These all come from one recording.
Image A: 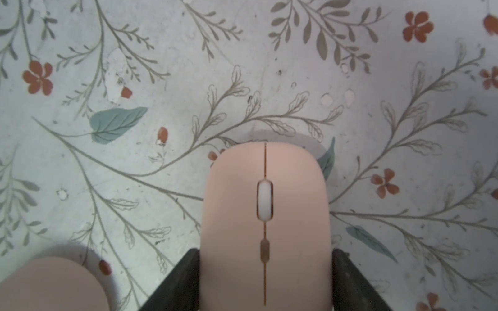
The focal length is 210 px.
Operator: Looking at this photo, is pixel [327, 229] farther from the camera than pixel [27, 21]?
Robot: nope
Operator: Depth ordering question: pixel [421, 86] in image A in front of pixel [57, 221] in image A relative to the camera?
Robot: yep
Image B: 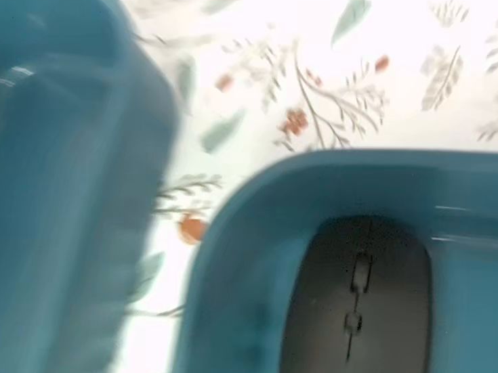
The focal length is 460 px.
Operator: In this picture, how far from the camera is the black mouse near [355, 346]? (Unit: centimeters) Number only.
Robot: 18
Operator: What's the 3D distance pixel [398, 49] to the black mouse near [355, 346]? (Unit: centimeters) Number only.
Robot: 15
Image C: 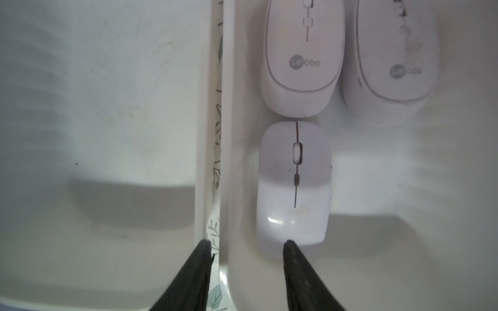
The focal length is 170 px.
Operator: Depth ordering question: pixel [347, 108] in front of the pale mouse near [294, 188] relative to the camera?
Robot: nope
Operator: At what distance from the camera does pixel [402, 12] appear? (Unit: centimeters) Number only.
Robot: 13
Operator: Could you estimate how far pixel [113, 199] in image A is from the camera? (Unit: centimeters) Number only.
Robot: 12
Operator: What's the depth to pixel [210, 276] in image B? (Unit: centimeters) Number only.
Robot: 17
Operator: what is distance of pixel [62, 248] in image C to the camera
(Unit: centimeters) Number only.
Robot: 14
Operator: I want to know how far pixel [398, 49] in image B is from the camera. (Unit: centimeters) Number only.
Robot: 24
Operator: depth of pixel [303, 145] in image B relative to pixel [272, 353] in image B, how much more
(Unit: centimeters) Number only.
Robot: 4
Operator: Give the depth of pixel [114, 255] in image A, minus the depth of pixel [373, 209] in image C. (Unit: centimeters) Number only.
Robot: -4
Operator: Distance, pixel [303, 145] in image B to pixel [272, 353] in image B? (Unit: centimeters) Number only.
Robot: 10
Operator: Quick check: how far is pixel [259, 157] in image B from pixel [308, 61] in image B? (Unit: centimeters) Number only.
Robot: 6
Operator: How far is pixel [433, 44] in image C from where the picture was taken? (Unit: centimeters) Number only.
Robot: 12
